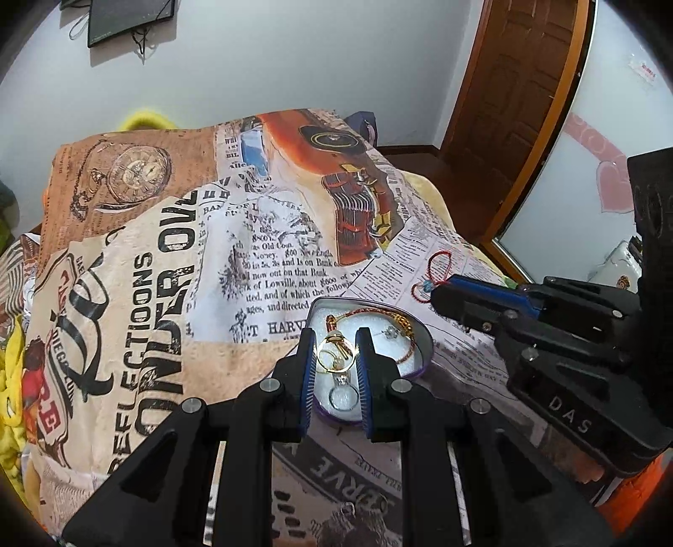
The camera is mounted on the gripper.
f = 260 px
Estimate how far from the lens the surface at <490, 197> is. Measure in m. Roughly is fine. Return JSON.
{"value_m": 1.61}
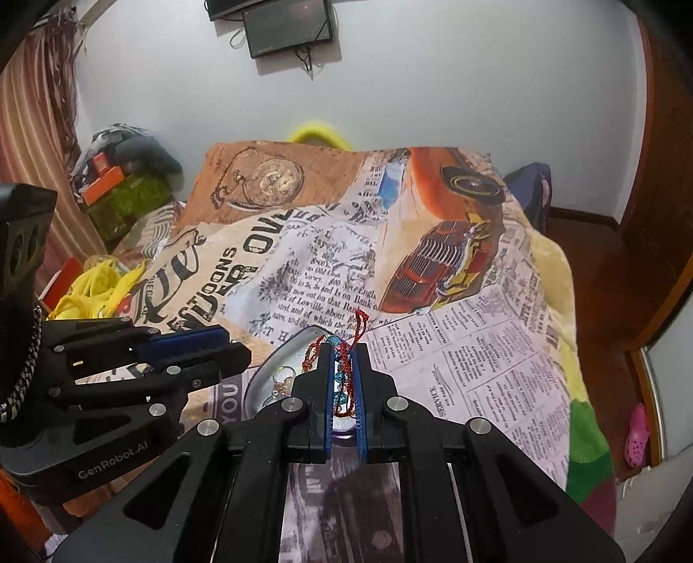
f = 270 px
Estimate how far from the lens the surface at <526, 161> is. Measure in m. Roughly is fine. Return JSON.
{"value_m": 1.06}
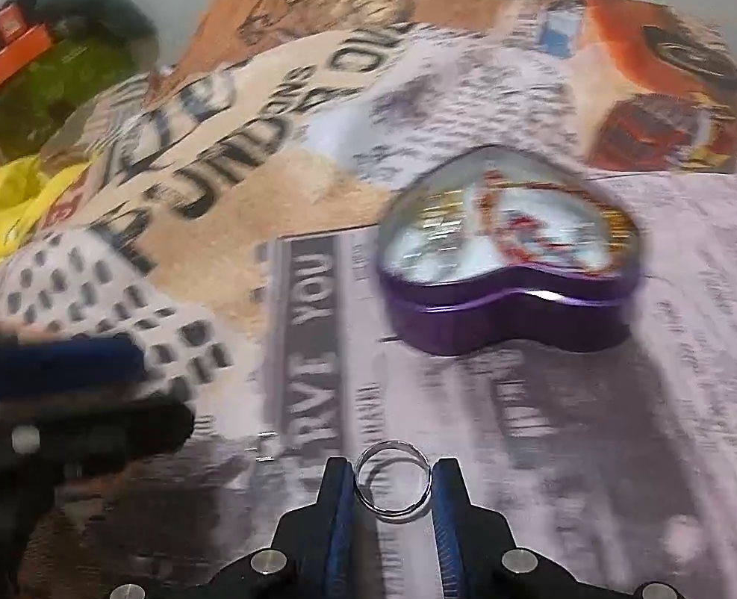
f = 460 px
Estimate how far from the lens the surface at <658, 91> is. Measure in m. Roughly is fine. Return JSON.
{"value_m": 0.38}
